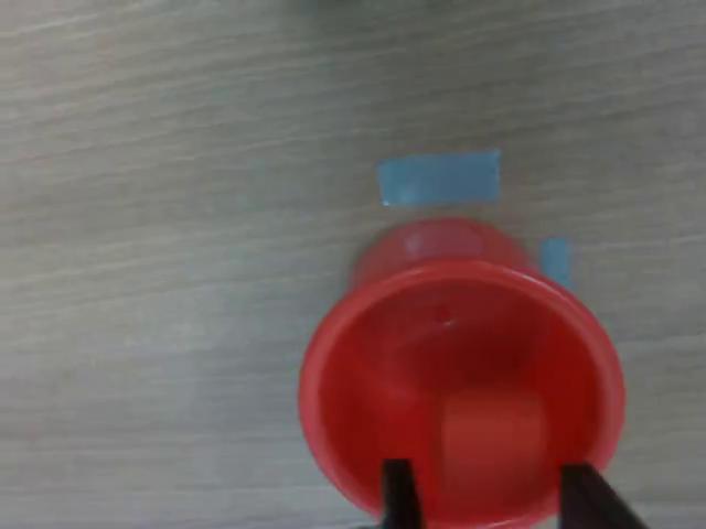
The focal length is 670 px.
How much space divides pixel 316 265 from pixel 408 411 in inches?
2.65

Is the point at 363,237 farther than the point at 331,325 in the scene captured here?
Yes

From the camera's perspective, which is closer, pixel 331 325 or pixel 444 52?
pixel 331 325

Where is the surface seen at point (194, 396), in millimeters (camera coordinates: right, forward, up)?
(-68, 292, -56)

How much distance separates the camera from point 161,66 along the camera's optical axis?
0.800 ft

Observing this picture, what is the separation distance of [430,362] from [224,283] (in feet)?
0.29

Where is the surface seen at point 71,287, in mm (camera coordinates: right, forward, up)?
(-115, 278, -8)

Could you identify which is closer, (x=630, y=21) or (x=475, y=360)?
(x=630, y=21)

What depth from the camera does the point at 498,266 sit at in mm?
186

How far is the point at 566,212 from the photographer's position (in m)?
0.25

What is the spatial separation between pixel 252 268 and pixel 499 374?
0.11m

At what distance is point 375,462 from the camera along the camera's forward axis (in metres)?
0.23

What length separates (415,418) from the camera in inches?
10.16

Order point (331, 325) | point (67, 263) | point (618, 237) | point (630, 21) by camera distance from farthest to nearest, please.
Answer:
point (67, 263) → point (618, 237) → point (630, 21) → point (331, 325)

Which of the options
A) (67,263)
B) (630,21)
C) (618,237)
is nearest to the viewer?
(630,21)

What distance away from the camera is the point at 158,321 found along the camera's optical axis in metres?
0.28

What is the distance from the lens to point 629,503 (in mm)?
296

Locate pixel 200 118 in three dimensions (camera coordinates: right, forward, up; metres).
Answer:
(-0.056, 0.249, 0.055)

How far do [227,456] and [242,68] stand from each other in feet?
0.55

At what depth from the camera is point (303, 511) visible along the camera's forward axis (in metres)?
0.31

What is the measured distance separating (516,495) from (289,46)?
170 millimetres

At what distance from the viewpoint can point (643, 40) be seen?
22.8 centimetres

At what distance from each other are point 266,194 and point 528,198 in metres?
0.10
